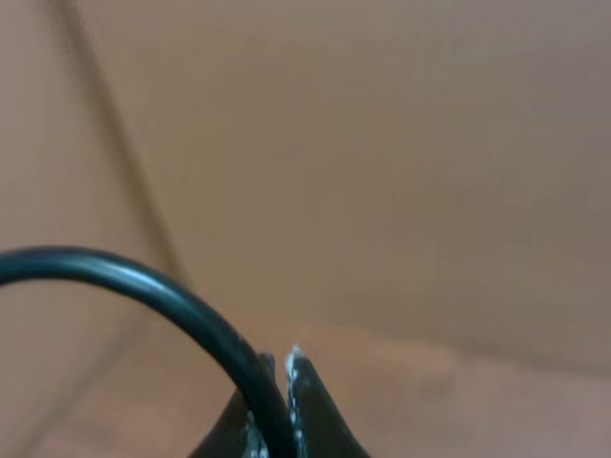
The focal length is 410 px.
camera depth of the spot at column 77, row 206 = 57.9 cm
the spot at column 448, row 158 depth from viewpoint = 42.0 cm
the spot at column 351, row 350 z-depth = 57.3 cm
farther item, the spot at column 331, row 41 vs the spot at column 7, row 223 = the spot at column 7, row 223
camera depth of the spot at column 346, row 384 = 52.8 cm
